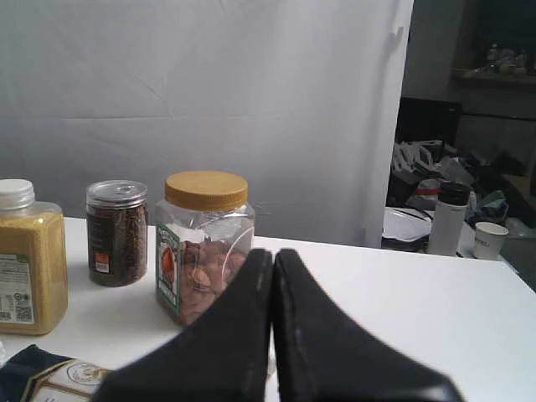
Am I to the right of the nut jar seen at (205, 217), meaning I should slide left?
yes

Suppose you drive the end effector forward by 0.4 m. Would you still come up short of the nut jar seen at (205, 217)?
no

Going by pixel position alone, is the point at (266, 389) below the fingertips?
yes

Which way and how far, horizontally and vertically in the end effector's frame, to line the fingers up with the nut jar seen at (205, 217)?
0.065 m to the left; 0.115 m down

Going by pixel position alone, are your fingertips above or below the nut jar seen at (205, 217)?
below

